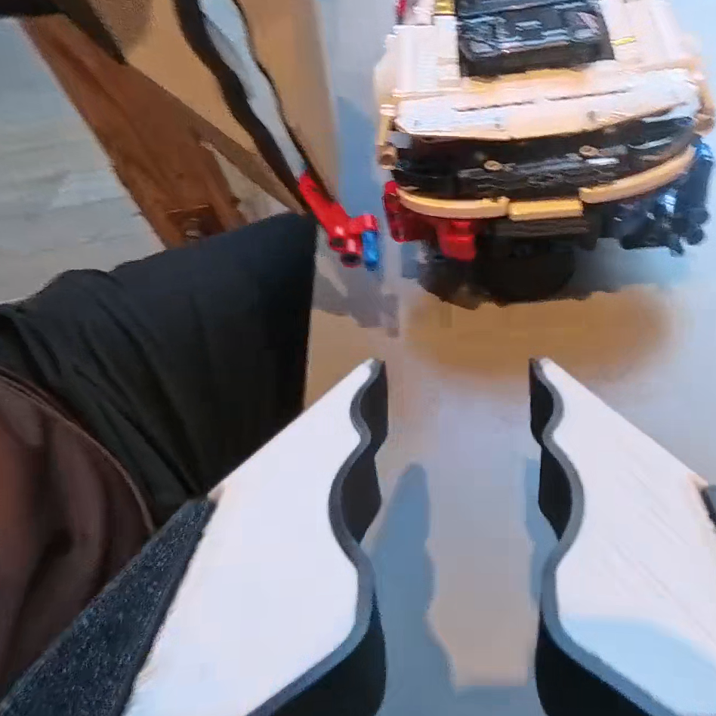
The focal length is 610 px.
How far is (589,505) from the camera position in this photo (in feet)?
0.279

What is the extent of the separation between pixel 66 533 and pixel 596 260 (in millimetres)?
269

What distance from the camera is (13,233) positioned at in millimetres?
1766

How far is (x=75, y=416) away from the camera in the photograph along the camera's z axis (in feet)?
1.306

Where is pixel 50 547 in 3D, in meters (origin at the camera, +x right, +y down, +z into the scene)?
(-0.131, 0.086, 0.286)

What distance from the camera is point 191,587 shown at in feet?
0.261

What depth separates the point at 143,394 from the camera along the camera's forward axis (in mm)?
416

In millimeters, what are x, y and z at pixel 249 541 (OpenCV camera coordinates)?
(-14, 26, 86)

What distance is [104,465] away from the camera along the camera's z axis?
0.352 metres

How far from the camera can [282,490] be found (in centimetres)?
9.6

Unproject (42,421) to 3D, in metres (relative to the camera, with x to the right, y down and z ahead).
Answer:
(-0.152, 0.036, 0.334)

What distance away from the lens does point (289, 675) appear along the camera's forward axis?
66 mm

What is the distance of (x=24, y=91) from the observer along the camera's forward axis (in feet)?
7.652
